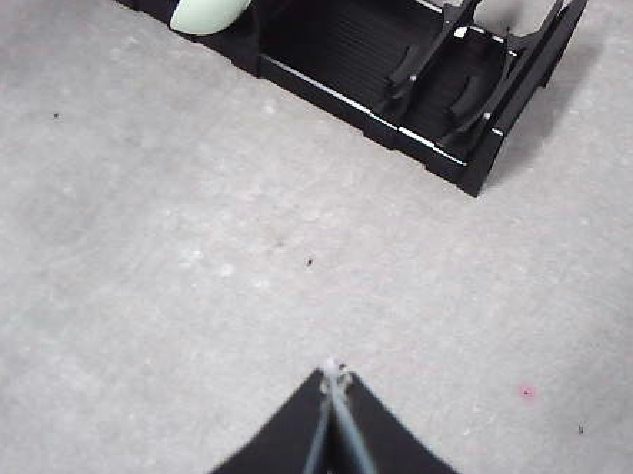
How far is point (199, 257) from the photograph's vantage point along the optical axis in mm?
430

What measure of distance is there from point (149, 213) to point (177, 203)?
0.066 feet

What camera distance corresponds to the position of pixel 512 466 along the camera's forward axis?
373 mm

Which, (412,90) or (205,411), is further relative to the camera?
(412,90)

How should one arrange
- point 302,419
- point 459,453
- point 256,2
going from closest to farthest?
point 302,419
point 459,453
point 256,2

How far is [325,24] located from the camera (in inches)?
19.32

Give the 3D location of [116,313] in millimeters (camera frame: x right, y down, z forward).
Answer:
(-128, 49, 417)

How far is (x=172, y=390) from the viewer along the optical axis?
39.7 centimetres

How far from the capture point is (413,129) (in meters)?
0.45

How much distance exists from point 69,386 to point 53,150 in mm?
168

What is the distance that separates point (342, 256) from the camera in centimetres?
42.7

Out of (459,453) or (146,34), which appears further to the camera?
(146,34)

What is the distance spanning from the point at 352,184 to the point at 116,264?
16.7 centimetres

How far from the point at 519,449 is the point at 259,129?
0.904 ft

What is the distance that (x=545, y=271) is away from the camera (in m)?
0.42

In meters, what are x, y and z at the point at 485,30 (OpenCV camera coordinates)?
(0.121, -0.148, 0.465)

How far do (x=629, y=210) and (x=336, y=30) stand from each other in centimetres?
24.6

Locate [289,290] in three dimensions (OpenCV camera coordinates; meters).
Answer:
(-0.018, 0.035, 0.420)

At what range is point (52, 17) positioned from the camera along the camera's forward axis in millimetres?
508

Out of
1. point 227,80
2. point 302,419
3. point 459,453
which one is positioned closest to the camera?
point 302,419

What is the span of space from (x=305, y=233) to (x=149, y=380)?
13.7 cm

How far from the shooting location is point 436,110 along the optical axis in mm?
461
